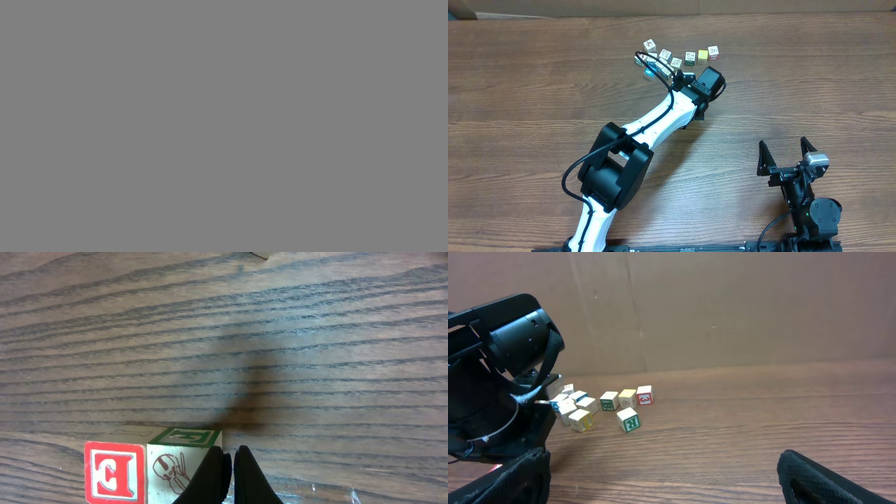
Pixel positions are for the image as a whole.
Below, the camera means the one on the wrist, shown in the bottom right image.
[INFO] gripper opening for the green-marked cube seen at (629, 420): 1.4 inches.
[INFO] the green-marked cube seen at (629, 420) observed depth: 16.0 inches.
